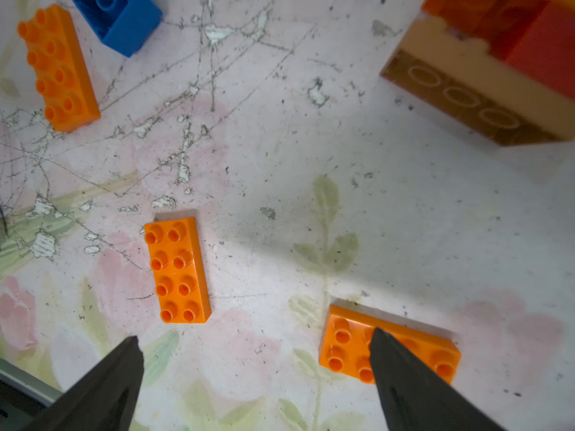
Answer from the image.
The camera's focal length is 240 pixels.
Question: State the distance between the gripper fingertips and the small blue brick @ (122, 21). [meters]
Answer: around 0.159 m

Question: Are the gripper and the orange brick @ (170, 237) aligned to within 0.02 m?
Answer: no

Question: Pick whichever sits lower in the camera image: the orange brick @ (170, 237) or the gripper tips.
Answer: the gripper tips

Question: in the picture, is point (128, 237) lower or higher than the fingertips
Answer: higher

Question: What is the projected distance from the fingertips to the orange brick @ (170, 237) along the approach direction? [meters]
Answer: around 0.061 m

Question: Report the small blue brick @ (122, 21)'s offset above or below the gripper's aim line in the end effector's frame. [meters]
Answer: 0.113 m up

